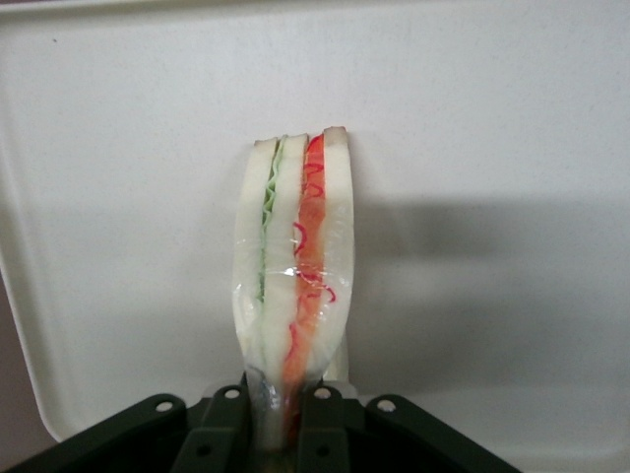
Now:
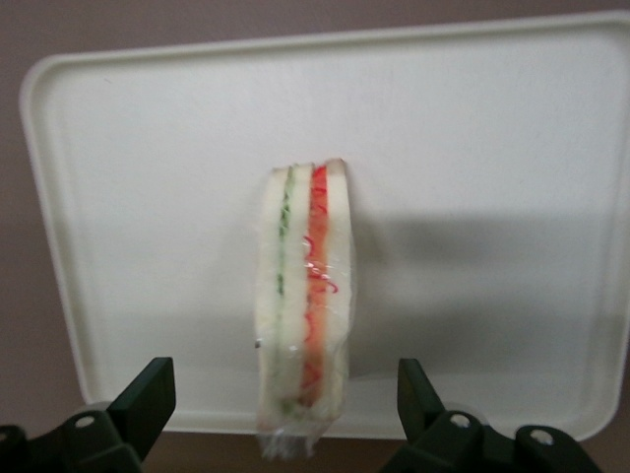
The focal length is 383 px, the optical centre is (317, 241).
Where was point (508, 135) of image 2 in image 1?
[552, 108]
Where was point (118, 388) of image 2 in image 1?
[84, 411]
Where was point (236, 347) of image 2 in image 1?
[220, 362]
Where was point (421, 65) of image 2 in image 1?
[446, 19]
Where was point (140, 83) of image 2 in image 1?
[96, 42]
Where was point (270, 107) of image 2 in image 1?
[257, 74]
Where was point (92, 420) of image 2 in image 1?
on the gripper
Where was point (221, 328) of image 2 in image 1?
[202, 341]
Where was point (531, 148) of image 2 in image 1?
[579, 124]
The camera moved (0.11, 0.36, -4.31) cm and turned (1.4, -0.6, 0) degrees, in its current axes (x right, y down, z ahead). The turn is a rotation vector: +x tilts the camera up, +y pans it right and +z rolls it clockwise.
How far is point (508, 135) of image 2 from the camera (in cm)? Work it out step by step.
Same point in image 1: (552, 108)
Lens distortion: small
Without the rotation = (552, 108) rotated by (-1.4, 0.6, 0) degrees = (556, 118)
Parallax in x = 556 - 508 = 48 px
Pixels from centre = 556 - 317 = 239 px
Depth = (focal length × move right - pixels from centre × move ahead) / parallax = (383 × 0.11 - 239 × (-4.31)) / 48 = (42.13 - (-1030.09)) / 48 = 1072.22 / 48 = 22.3 cm
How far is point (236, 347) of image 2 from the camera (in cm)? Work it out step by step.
Same point in image 1: (220, 362)
Lens distortion: small
Without the rotation = (220, 362) rotated by (-1.4, 0.6, 0) degrees = (223, 372)
Parallax in y = 372 - 347 = 25 px
Pixels from centre = 372 - 241 = 131 px
Depth = (focal length × move down - pixels from centre × move ahead) / parallax = (383 × 0.36 - 131 × (-4.31)) / 25 = (137.88 - (-564.61)) / 25 = 702.49 / 25 = 28.1 cm
